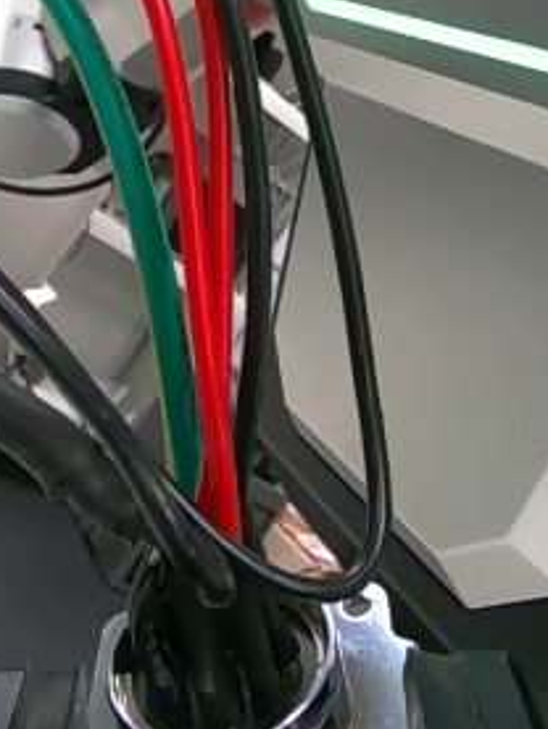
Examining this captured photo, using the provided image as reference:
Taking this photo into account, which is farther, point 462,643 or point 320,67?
point 320,67

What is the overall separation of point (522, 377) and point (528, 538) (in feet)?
0.101

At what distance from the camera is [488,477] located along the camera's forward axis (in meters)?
0.213

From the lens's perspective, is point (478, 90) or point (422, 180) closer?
point (478, 90)

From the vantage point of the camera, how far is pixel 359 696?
0.114 metres

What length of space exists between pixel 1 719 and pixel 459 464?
137mm

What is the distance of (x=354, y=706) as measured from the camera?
0.113m

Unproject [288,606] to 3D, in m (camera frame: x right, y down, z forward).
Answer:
(0.001, 0.024, 0.107)

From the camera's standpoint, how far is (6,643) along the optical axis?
2396 mm

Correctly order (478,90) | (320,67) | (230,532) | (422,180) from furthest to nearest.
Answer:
(320,67), (422,180), (478,90), (230,532)

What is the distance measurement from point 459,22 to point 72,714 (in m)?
0.169

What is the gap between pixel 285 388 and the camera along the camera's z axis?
0.287 metres

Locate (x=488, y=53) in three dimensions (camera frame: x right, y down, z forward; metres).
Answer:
(0.045, -0.065, 0.209)

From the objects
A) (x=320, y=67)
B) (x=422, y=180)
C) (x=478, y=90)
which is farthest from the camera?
(x=320, y=67)

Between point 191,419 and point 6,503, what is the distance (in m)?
3.069

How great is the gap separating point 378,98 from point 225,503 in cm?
17.4

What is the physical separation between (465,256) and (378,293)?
32mm

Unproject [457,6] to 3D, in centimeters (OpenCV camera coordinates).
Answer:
(4.0, -7.9, 21.9)

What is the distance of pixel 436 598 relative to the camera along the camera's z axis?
0.765 ft

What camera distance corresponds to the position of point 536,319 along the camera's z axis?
0.208m

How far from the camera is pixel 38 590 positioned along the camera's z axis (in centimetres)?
271.6

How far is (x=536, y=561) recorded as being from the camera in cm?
20.4

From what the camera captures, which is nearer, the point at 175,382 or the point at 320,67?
the point at 175,382
